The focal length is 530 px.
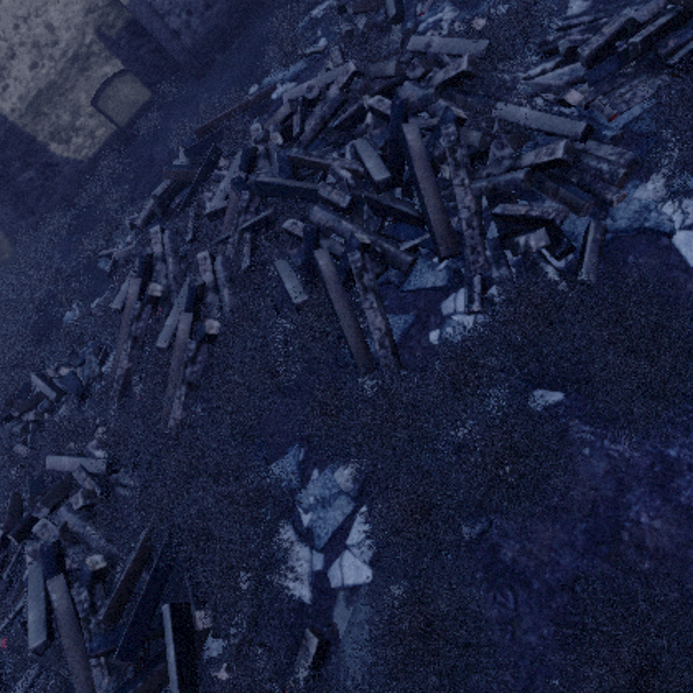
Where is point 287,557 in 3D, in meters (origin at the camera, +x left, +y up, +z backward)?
(0.58, -2.08, -5.16)

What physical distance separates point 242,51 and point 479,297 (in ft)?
36.8

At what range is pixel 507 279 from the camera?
4.93m

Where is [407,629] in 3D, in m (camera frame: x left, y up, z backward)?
(-0.47, -2.19, -4.04)

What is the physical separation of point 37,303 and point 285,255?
8804mm

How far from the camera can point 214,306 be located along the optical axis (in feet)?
25.4

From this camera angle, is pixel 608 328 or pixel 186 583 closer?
pixel 608 328

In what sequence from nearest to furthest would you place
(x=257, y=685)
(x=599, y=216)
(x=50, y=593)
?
(x=257, y=685) < (x=599, y=216) < (x=50, y=593)

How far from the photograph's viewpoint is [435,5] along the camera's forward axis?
8.54m

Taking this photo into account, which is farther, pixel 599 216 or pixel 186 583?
pixel 186 583

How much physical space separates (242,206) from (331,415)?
4.02 meters

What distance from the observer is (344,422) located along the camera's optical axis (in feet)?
17.8

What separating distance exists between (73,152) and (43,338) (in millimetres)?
6268

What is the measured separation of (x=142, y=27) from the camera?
13.6 metres

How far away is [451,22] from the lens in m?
7.49

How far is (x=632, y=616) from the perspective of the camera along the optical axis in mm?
3300

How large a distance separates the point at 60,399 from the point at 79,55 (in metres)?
9.27

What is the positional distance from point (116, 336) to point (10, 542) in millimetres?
3578

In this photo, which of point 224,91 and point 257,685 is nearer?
point 257,685

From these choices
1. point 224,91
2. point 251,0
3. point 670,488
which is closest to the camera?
point 670,488

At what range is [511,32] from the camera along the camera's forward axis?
6664mm

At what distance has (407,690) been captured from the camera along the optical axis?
12.4 feet

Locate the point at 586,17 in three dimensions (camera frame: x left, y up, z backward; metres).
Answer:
(-2.85, 3.90, -6.29)
